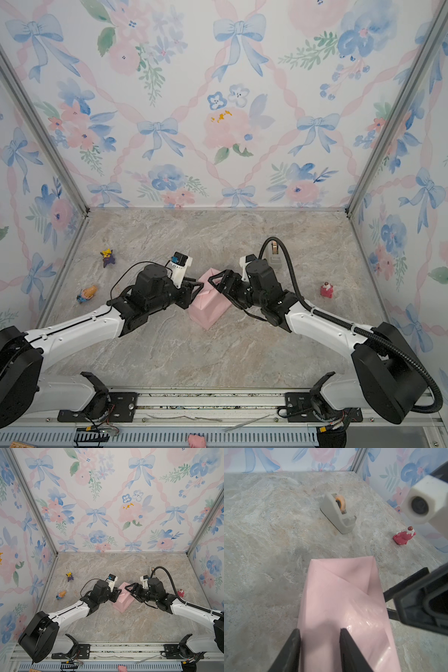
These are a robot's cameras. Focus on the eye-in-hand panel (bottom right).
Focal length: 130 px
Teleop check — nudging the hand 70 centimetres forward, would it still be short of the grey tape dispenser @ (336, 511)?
Nope
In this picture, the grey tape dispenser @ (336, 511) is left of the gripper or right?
Right
